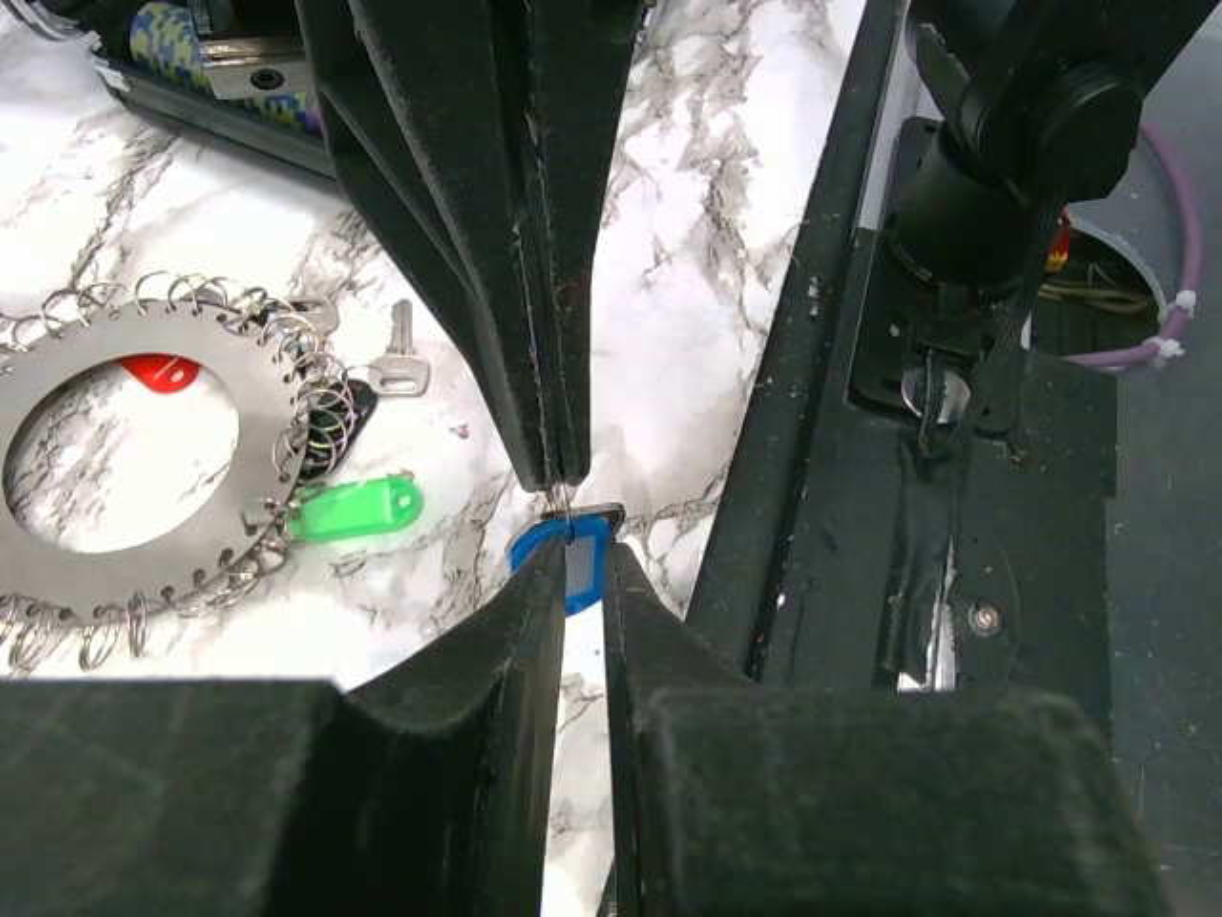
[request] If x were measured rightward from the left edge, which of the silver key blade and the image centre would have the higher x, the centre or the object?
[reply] The centre.
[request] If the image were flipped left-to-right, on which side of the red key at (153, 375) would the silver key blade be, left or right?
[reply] Left.
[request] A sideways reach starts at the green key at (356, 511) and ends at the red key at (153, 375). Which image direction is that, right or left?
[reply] Left.
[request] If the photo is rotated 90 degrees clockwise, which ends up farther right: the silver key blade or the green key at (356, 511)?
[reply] The silver key blade.
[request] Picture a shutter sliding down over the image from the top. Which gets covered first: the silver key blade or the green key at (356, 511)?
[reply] The silver key blade.
